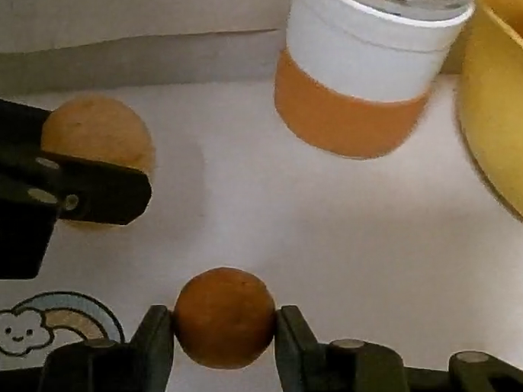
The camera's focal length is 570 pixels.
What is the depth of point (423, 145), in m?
0.306
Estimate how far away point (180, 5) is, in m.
0.269
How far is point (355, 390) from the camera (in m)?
0.081
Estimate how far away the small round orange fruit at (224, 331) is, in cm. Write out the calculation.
True size: about 2.6 cm
Edge pixels: (224, 267), (224, 369)
Size in pixels = 369 - 267 = 102 px
Depth = focal length * true size / size in pixels = 570 * 2.6 / 102 = 14.5 cm
